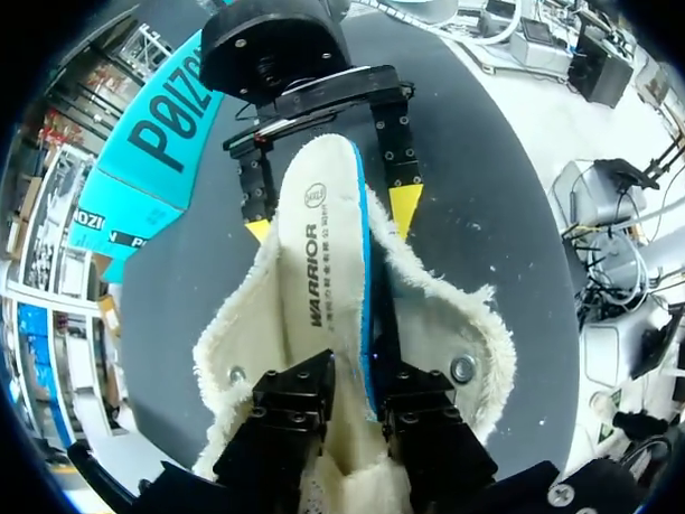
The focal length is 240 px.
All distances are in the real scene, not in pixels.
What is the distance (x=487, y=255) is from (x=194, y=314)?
26.9 cm

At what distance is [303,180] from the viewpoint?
0.127 meters

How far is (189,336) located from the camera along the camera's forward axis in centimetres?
20.2

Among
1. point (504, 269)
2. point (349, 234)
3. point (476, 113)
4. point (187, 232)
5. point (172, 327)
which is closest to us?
point (349, 234)

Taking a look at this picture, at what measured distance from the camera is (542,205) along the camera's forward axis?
0.135 meters

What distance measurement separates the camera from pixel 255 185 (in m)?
0.152

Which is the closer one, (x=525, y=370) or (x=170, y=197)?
(x=525, y=370)

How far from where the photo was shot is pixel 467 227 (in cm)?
14.9

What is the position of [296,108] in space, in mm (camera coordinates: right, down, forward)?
(-29, -91, 123)

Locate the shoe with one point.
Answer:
[470, 330]

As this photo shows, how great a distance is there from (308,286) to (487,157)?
17.3cm

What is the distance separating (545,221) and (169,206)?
1.306 ft

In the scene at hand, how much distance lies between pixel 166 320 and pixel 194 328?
0.063 metres

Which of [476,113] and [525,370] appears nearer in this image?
[525,370]

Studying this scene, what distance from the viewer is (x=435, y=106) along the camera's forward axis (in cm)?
18.3

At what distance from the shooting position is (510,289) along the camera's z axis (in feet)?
0.426

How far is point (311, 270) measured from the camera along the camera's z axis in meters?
0.117

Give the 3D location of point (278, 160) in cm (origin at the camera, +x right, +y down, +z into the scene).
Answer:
(-6.5, -9.6, 21.6)
